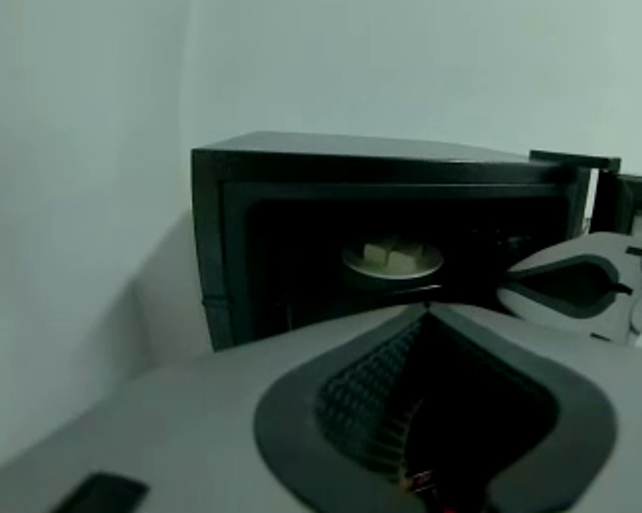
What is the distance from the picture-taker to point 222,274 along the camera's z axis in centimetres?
22.9

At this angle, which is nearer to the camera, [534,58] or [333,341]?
[333,341]

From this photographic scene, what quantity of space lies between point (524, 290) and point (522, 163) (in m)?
0.119

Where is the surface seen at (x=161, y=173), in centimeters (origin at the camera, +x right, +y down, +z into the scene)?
(-34.7, -15.6, 63.6)

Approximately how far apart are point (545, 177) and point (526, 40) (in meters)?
0.661

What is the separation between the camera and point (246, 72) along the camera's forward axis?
561mm

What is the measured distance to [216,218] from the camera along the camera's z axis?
0.695 feet

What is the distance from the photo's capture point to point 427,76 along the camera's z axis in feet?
1.882

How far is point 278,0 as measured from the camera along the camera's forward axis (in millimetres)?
496

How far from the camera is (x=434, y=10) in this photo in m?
0.503

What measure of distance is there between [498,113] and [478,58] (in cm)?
16.1

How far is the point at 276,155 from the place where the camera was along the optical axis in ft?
0.644

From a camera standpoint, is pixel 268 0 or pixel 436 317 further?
pixel 268 0

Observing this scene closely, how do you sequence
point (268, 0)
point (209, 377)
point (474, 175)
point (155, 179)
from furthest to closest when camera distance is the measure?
point (155, 179) > point (268, 0) > point (474, 175) > point (209, 377)

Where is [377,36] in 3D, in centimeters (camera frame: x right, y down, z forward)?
(9.6, -47.5, 53.3)

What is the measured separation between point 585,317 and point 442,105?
2.078ft

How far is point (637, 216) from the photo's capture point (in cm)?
18.5

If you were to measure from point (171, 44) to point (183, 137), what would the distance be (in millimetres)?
192

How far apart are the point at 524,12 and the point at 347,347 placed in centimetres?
92.4

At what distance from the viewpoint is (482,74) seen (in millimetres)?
569

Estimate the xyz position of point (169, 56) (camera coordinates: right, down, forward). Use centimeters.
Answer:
(-34.0, -37.2, 53.3)

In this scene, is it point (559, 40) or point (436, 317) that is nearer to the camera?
point (436, 317)

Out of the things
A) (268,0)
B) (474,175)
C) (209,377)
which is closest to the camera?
(209,377)
